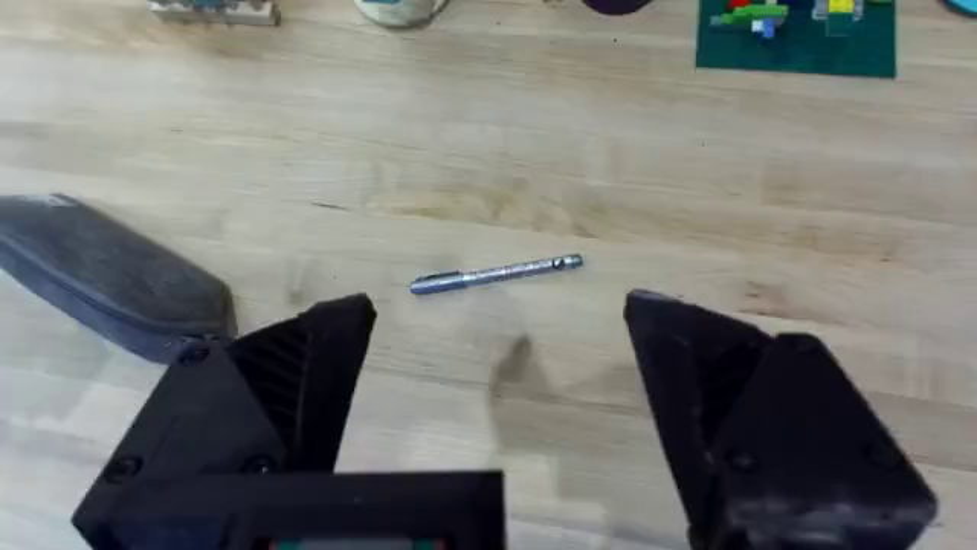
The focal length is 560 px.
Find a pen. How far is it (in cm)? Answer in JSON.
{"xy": [498, 275], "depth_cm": 45.7}
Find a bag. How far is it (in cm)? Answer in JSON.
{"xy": [107, 275], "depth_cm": 41.1}
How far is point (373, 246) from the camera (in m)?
0.481
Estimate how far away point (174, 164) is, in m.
0.520
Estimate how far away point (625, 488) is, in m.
0.417
